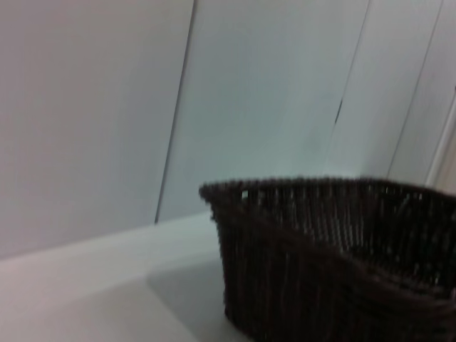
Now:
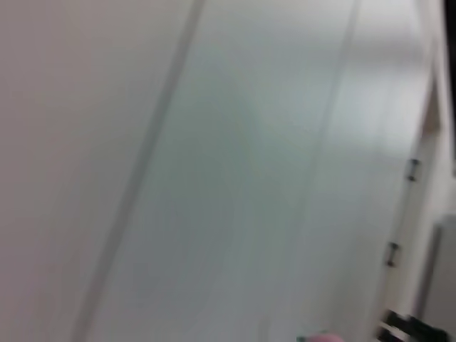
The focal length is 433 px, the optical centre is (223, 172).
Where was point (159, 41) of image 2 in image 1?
out of view
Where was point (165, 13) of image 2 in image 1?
out of view
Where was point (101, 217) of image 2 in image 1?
out of view
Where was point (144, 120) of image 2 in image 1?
out of view
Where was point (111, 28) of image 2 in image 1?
out of view
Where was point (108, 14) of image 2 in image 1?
out of view
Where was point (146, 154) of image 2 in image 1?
out of view
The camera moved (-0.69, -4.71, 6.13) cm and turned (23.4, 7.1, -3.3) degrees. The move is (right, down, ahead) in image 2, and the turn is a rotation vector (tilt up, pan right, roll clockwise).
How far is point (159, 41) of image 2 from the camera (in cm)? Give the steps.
Same point in image 1: out of view, so can't triangulate
Depth ≈ 20.0 cm
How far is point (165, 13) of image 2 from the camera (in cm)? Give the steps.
Same point in image 1: out of view, so can't triangulate
Depth ≈ 20.1 cm
